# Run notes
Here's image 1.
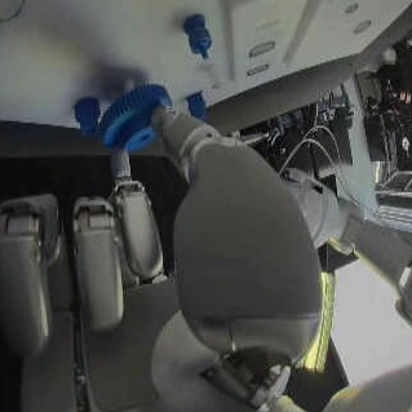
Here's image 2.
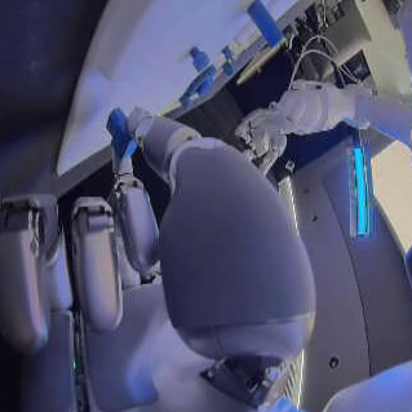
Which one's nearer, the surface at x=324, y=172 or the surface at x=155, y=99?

surface at x=155, y=99

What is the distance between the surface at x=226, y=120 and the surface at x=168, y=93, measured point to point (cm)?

182.8

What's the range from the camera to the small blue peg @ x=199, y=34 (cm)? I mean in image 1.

8.5

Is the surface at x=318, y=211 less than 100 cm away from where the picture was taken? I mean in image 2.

no

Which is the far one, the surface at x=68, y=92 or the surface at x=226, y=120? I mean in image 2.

surface at x=226, y=120

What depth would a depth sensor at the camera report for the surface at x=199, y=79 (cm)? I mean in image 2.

24.4

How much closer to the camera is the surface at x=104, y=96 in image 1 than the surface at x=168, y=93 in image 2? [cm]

8.1

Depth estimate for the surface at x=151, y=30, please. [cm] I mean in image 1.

7.8

